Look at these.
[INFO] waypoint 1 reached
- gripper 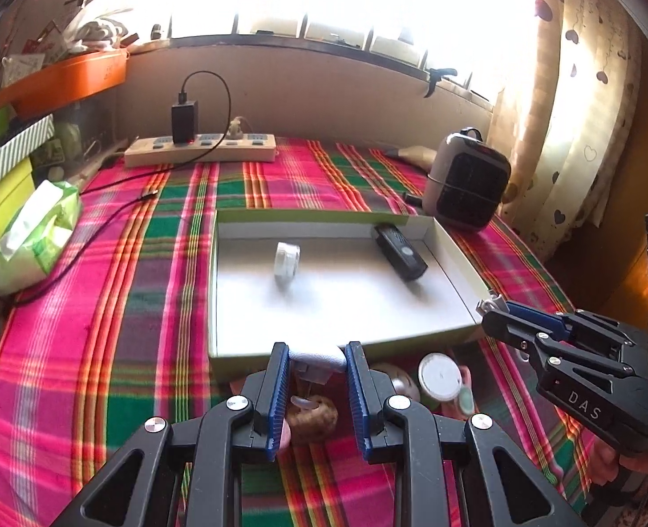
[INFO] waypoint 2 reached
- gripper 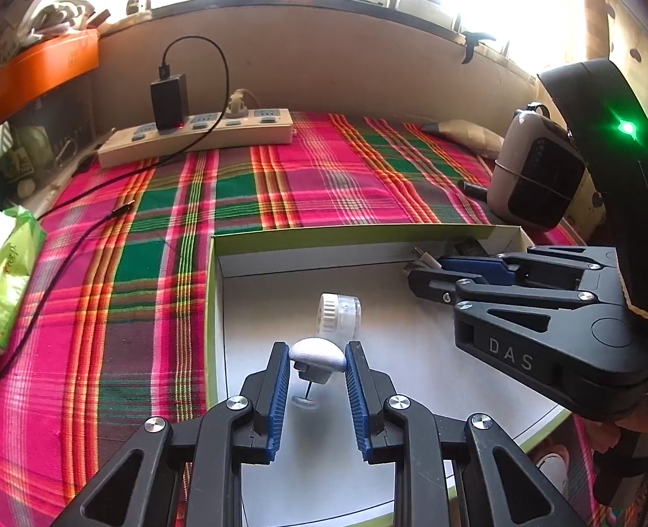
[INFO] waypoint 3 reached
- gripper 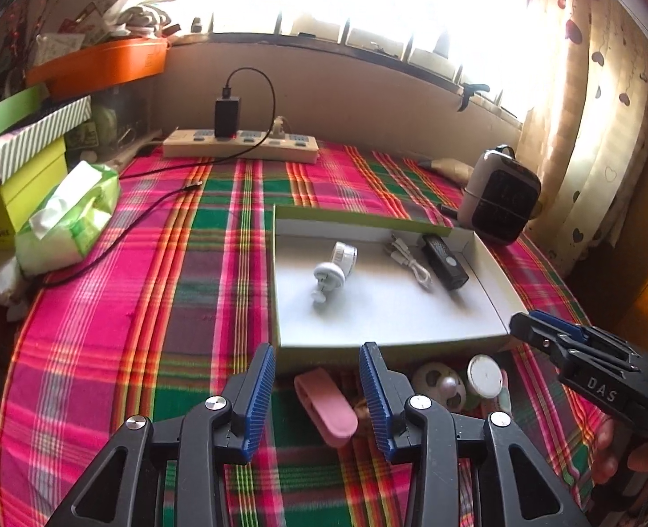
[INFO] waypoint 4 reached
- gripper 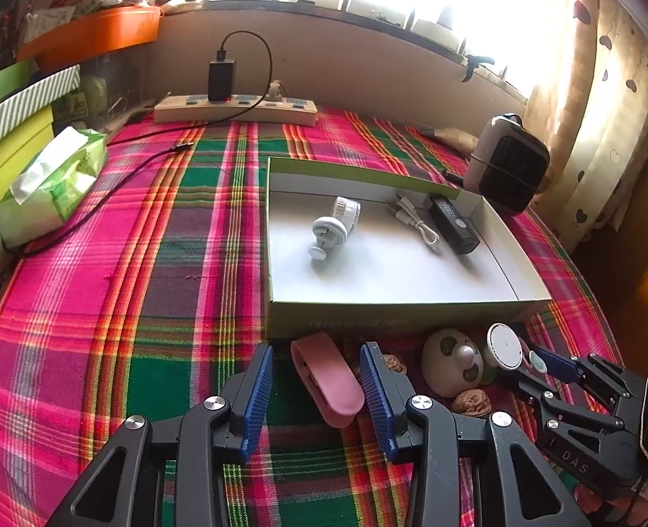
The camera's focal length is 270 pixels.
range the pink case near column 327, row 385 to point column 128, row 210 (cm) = 21
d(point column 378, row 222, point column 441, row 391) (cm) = 15
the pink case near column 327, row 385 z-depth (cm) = 12
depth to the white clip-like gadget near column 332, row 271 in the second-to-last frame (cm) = 21
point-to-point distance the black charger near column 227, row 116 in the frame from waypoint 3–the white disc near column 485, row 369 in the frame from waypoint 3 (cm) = 46
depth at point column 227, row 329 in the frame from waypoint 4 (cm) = 15
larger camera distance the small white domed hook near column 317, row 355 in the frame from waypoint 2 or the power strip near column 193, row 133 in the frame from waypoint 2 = power strip
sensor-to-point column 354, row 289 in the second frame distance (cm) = 17
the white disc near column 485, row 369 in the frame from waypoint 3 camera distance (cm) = 16
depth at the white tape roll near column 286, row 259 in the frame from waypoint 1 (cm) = 22
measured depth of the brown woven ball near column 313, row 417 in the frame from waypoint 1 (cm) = 13
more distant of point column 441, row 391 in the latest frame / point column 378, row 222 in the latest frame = point column 378, row 222 in the latest frame
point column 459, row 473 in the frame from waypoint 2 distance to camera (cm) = 5
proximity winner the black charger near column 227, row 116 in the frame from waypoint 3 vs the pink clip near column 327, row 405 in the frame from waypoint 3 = pink clip
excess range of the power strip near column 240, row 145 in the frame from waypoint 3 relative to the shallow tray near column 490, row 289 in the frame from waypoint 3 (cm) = 11
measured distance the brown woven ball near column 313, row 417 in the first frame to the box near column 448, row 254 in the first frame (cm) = 23
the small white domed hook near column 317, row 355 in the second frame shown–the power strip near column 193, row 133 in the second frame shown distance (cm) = 28
